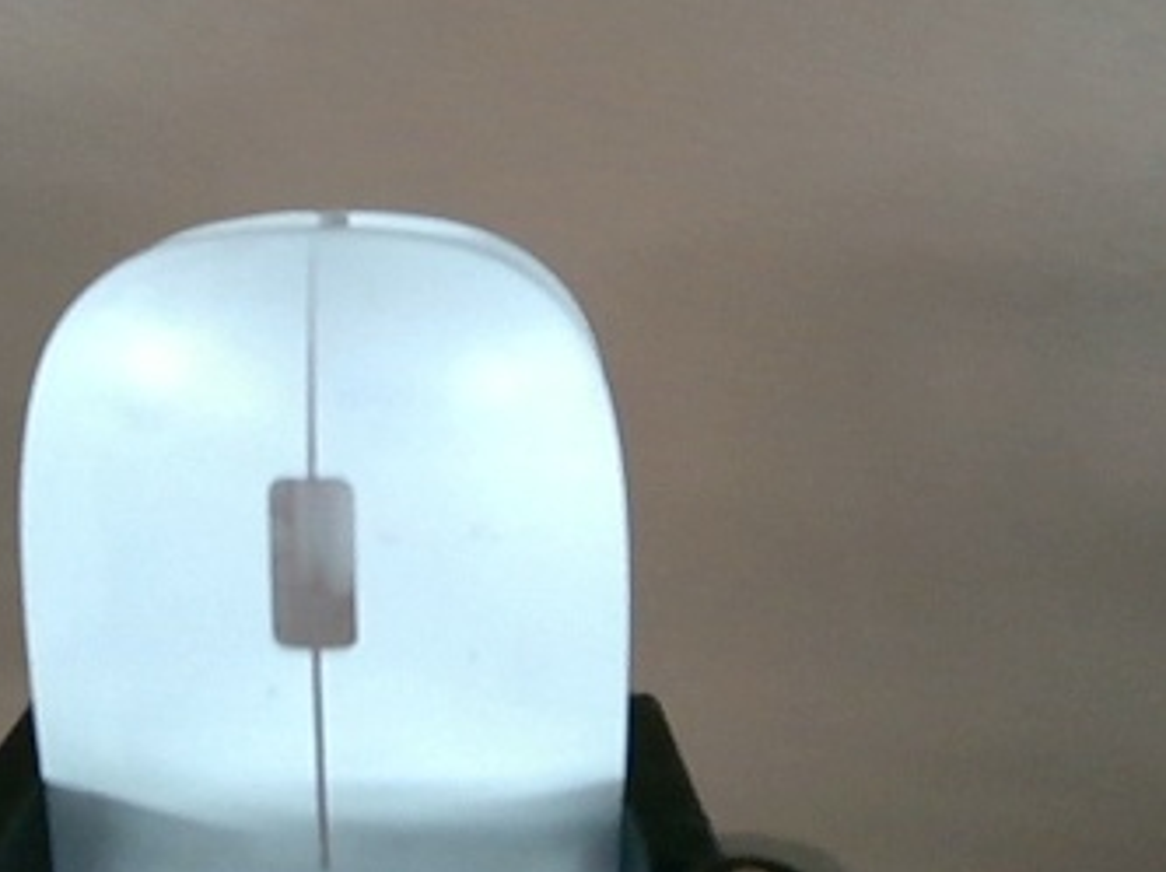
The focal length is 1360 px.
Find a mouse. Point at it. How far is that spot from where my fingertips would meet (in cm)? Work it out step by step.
Where the fingertips would meet: pixel (346, 801), depth ≈ 16.4 cm
Mouse: pixel (323, 516), depth ≈ 12.1 cm
Ahead = object depth − fingertip depth = 12.1 − 16.4 = -4.3 cm
Right of the fingertips ≈ 0.1 cm
Down from the fingertips ≈ -4.2 cm
Straight-line distance = √(ahead² + right² + down²) = √((-4.3)² + 0.1² + (-4.2)²) = 6.0 cm
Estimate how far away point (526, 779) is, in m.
0.127
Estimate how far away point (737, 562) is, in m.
0.309
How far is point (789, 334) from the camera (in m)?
0.301
